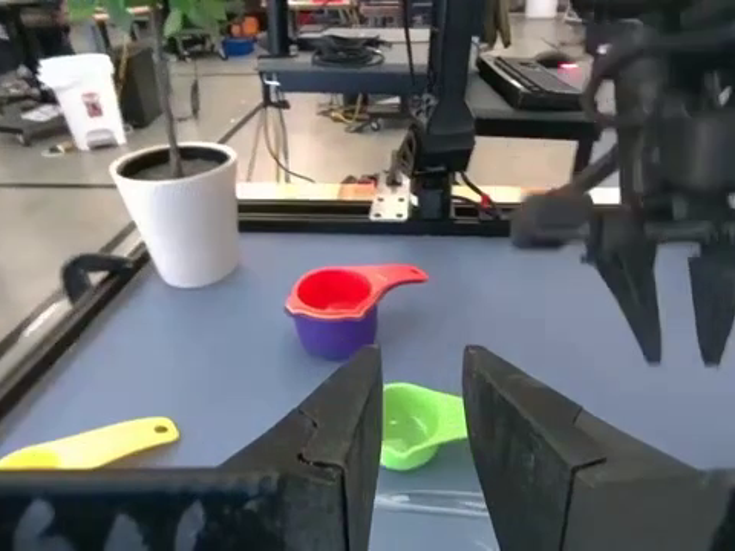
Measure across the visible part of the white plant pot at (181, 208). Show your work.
Actual size: about 10.9 cm
Edge pixels: (130, 216), (236, 214)
Size in the image = sqrt((236 - 130)^2 + (216 - 214)^2) = 106 px
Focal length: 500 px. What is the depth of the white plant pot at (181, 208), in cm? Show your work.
Depth = focal length * actual size / size in the image = 500 * 10.9 / 106 = 51.4 cm
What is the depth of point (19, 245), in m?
2.439
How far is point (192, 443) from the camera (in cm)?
39.3
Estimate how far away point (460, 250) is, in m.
0.638
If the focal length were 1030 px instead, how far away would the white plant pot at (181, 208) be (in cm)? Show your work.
Depth = focal length * actual size / size in the image = 1030 * 10.9 / 106 = 105.9 cm
